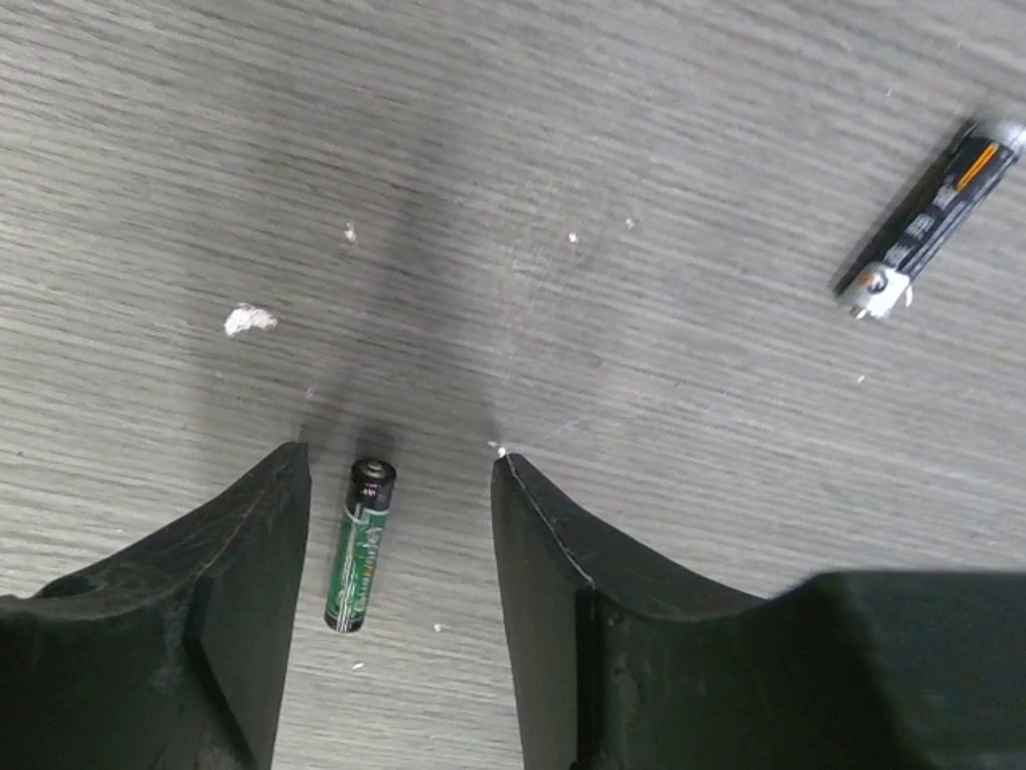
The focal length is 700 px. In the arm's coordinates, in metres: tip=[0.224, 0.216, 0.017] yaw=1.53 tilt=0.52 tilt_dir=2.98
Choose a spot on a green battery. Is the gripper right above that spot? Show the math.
Green battery: at (372, 472)
Spot straight below the gripper: (396, 451)
Gap right in the picture ≈ -0.006 m
Gap up in the picture ≈ -0.002 m
Picture right, in the arm's axes = (cos(yaw), sin(yaw)) = (cos(1.53), sin(1.53)) = (0.041, 0.999)
Picture up, in the arm's axes = (-sin(yaw), cos(yaw)) = (-0.999, 0.041)
Move = gap right * picture right + gap up * picture up = -0.006 * (0.041, 0.999) + (-0.002) * (-0.999, 0.041) = (0.002, -0.006) m
Target = tip + move = (0.224, 0.216) + (0.002, -0.006) = (0.226, 0.210) m
Distance to move = sqrt(0.002^2 + (-0.006)^2) = 0.006 m
Lined up (within 0.02 m)? 0.006 < 0.02, so yes
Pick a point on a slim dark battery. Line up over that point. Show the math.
Slim dark battery: at (996, 143)
Spot straight below the gripper: (396, 451)
Gap right in the picture ≈ 0.116 m
Gap up in the picture ≈ 0.067 m
Picture right, in the arm's axes = (cos(yaw), sin(yaw)) = (cos(1.53), sin(1.53)) = (0.041, 0.999)
Picture up, in the arm's axes = (-sin(yaw), cos(yaw)) = (-0.999, 0.041)
Move = gap right * picture right + gap up * picture up = 0.116 * (0.041, 0.999) + 0.067 * (-0.999, 0.041) = (-0.062, 0.119) m
Target = tip + move = (0.224, 0.216) + (-0.062, 0.119) = (0.162, 0.335) m
Distance to move = sqrt((-0.062)^2 + 0.119^2) = 0.134 m
Lined up before moving (within 0.02 m)? 0.134 >= 0.02, so no
